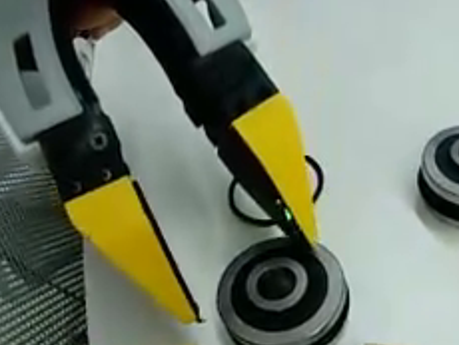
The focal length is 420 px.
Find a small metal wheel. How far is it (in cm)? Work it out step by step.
Pixel: (282, 290)
Edge pixels: (218, 300), (348, 300)
Span in the image = 348 - 218 = 130 px
Actual span ~ 4.1 cm
Depth = focal length * actual span / span in the image = 420 * 4.1 / 130 = 13.2 cm
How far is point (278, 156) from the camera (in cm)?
12.9
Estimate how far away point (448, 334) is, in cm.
11.6
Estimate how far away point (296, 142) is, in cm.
13.2
